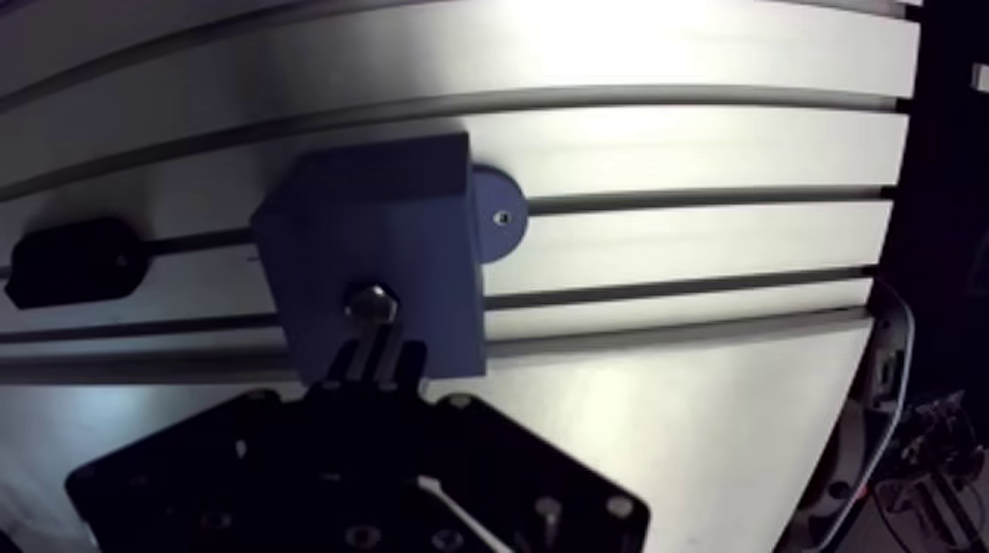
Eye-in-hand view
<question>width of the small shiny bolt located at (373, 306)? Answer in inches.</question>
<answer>0.6</answer>
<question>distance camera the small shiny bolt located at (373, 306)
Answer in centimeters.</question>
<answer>18.7</answer>
